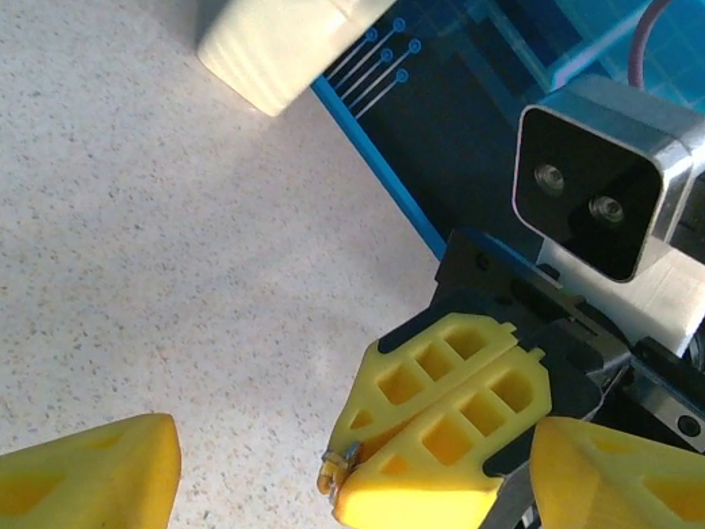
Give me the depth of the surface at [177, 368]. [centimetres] 36 centimetres
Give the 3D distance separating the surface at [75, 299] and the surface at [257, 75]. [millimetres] 338 millimetres
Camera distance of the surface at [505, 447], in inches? 5 inches
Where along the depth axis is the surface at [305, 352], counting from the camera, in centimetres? 46 centimetres
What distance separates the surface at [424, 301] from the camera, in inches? 25 inches
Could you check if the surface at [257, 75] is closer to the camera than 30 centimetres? no
